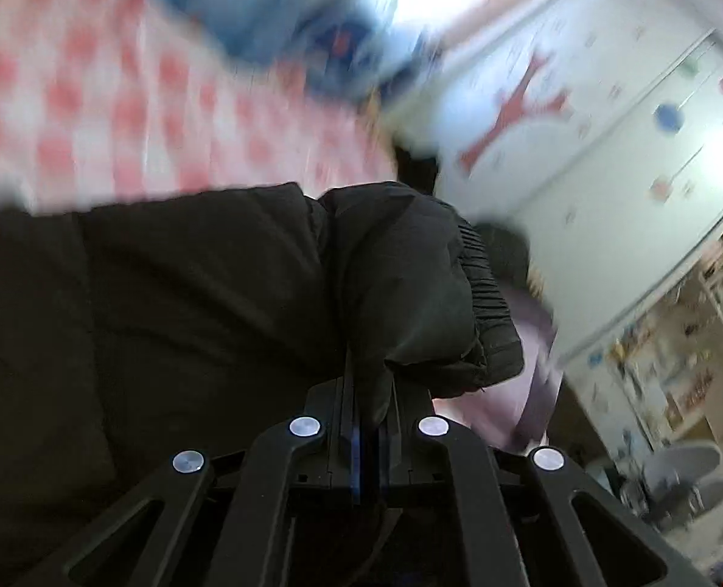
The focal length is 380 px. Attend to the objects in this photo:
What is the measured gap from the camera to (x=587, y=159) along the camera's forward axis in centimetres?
135.0

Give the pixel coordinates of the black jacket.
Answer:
(182, 300)

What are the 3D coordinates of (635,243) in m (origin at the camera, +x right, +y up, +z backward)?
(1.156, 0.184, -1.281)

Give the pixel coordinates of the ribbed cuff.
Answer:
[489,300]

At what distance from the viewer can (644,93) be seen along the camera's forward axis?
45.67 inches

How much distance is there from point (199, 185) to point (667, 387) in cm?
242.9

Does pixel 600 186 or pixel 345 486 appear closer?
pixel 345 486

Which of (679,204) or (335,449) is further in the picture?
(679,204)

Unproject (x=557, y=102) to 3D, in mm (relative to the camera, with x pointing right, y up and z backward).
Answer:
(882, 833, -1370)

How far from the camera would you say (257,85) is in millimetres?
883

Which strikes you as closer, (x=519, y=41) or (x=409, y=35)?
(x=409, y=35)

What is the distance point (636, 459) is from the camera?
109.8 centimetres

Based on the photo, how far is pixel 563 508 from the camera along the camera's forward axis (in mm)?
56

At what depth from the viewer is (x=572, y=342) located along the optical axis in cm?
142.5

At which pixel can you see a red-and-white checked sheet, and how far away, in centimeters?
(60, 105), 33.3 centimeters

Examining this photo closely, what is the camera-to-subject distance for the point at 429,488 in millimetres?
72

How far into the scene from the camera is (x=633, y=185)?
1265 mm

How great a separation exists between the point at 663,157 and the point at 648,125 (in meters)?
0.161

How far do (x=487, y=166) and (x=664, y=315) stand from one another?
1374mm

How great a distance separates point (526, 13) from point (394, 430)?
204.3 cm
